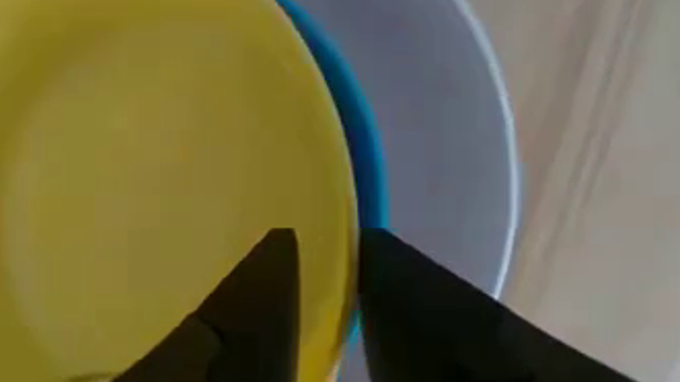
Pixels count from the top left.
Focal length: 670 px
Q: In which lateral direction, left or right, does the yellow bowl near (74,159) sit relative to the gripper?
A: left
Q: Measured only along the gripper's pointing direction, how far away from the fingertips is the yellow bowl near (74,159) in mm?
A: 43
